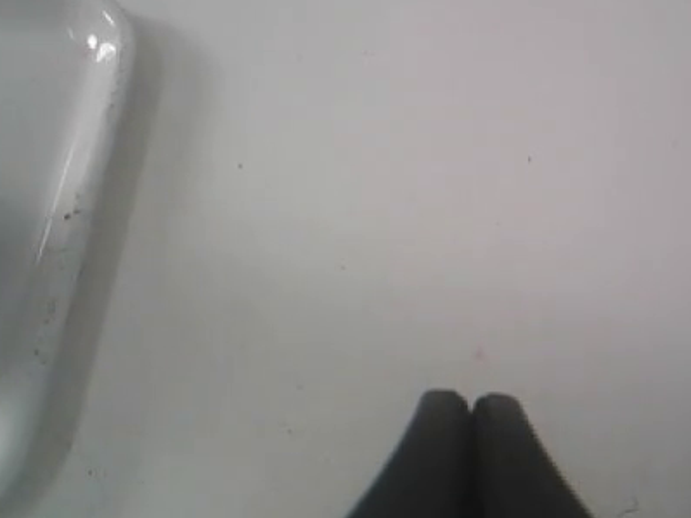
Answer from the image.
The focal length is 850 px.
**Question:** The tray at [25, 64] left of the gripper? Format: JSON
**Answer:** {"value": true}

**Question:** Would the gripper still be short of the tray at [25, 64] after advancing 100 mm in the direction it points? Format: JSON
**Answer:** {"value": true}

